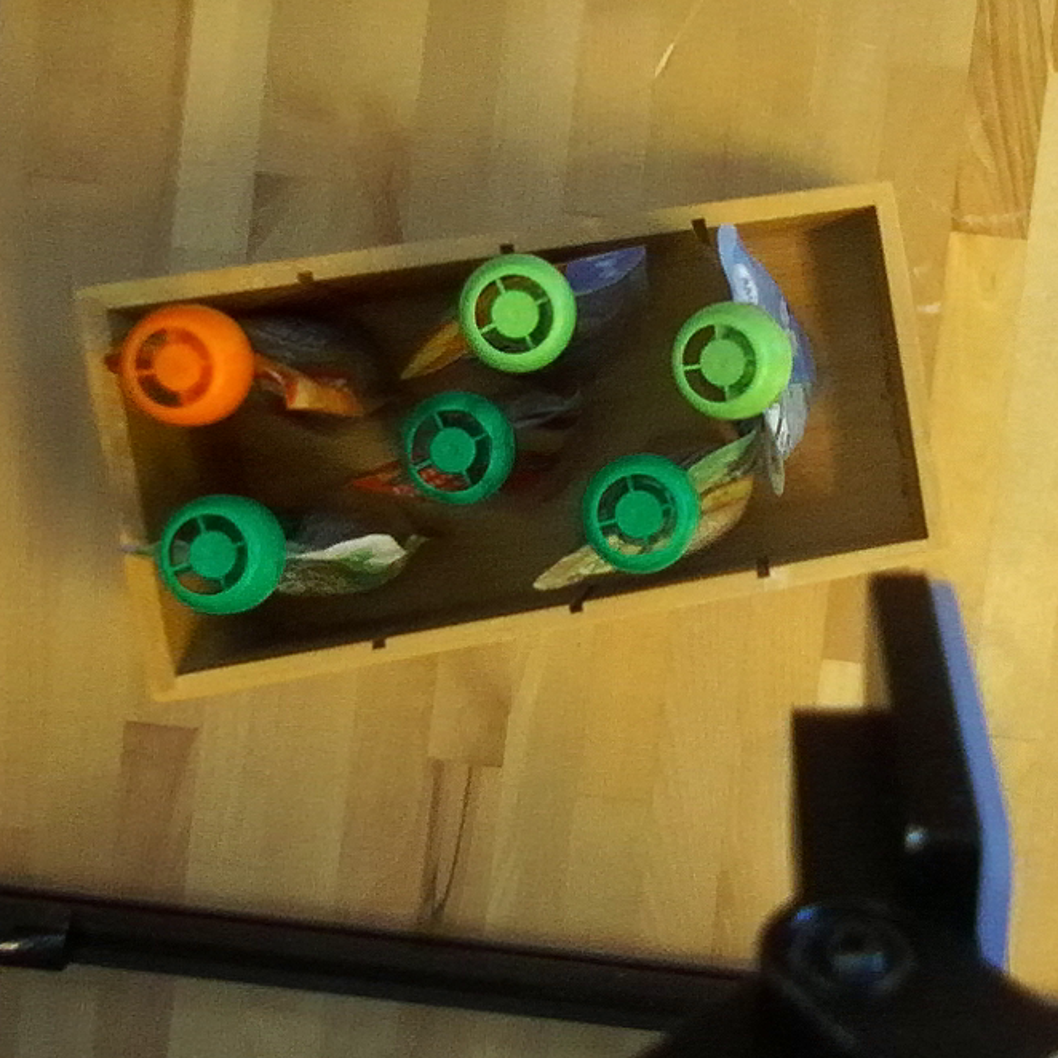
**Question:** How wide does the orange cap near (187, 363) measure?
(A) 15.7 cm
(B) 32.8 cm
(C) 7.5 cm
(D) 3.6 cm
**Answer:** (D)

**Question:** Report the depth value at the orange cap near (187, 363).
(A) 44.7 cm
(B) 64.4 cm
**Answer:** (A)

